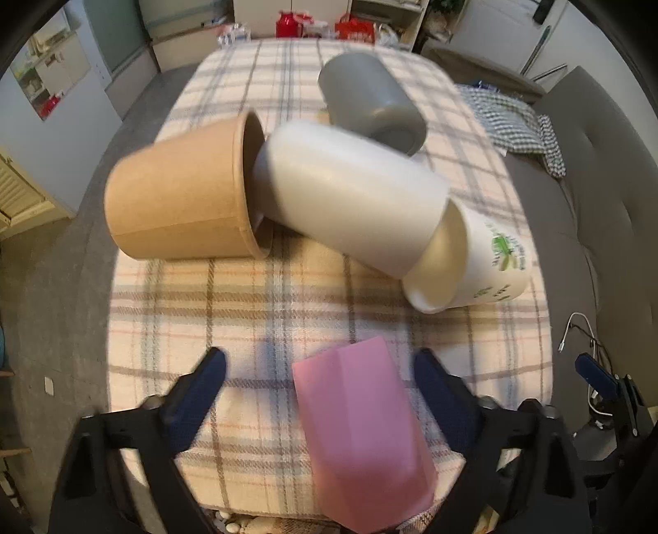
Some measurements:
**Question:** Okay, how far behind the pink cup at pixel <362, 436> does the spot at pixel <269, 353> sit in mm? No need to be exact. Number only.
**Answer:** 53

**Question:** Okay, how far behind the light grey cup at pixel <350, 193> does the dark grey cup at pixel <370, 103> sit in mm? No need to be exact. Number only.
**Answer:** 26

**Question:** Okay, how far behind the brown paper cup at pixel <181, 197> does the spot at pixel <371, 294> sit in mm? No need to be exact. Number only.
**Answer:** 68

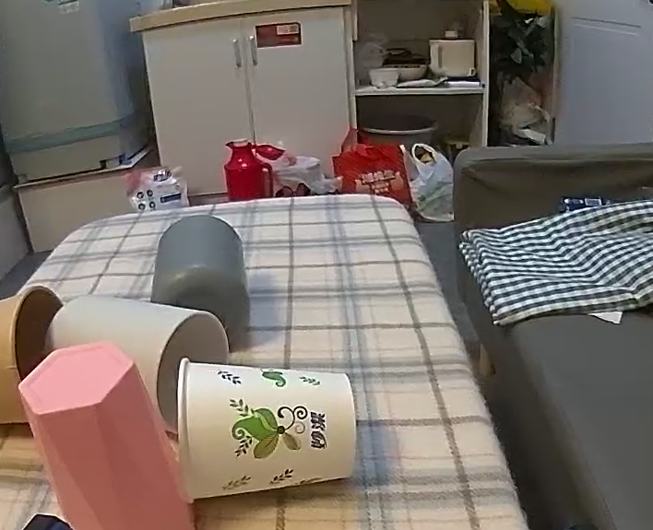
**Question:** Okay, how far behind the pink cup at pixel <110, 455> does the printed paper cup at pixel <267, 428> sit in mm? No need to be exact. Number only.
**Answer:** 39

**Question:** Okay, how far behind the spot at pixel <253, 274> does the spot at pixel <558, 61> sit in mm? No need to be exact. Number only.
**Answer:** 1486

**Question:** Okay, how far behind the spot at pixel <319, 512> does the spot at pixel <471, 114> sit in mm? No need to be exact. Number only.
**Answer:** 1834

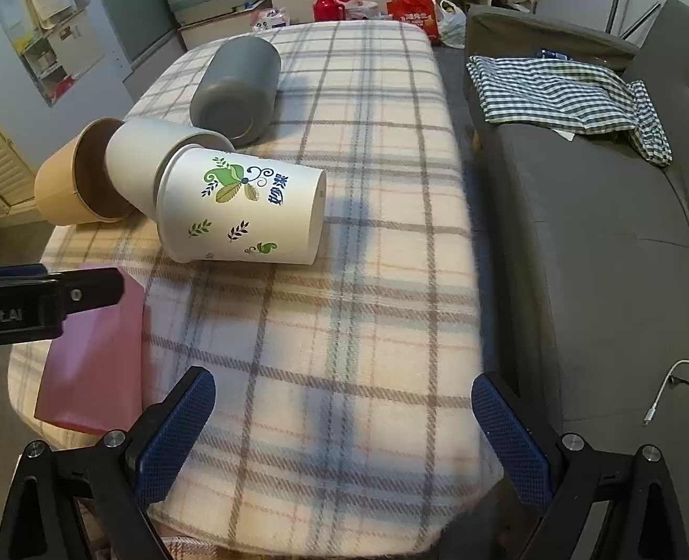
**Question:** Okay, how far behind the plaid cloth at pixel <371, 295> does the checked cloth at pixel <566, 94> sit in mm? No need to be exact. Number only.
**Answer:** 338

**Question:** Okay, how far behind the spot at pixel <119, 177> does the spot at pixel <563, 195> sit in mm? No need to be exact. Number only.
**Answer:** 265

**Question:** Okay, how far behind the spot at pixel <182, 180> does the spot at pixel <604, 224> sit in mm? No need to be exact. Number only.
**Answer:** 265

